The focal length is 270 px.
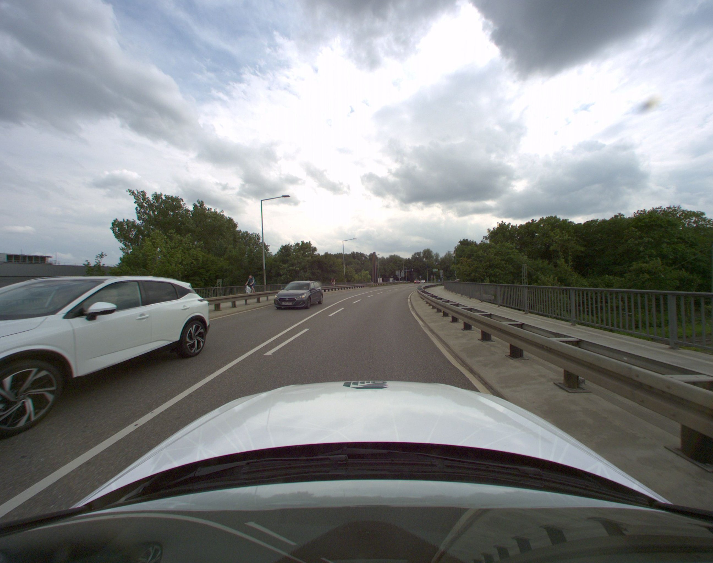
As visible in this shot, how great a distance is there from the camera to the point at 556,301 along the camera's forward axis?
770 centimetres

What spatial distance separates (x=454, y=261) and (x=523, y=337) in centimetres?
7036

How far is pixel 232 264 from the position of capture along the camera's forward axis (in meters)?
54.1

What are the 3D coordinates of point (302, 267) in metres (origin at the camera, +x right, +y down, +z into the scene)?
(-10.22, -2.13, 46.19)

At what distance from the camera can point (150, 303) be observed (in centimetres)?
414

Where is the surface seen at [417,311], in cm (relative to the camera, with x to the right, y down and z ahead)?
(261, 143, 1234)

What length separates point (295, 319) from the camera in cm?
1004

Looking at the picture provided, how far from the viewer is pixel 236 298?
13.6 m

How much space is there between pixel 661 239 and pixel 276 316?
257 feet

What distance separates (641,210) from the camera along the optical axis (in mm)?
67105

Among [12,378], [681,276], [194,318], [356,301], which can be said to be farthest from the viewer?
[681,276]

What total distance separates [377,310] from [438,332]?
5.88m

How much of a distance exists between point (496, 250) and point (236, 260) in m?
56.0

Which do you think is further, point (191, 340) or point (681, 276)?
point (681, 276)

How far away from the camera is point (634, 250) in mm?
55780

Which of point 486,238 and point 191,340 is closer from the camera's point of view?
point 191,340

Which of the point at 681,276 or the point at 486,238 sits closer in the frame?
the point at 681,276

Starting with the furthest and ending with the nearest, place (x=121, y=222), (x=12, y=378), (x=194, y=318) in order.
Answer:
1. (x=121, y=222)
2. (x=194, y=318)
3. (x=12, y=378)

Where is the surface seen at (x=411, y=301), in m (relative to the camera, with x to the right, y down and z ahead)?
(3.37, 1.39, 17.82)

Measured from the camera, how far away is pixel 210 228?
2814 inches

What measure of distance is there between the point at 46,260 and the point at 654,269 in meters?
145

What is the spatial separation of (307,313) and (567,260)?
77516mm

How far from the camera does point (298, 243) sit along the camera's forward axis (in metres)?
49.9
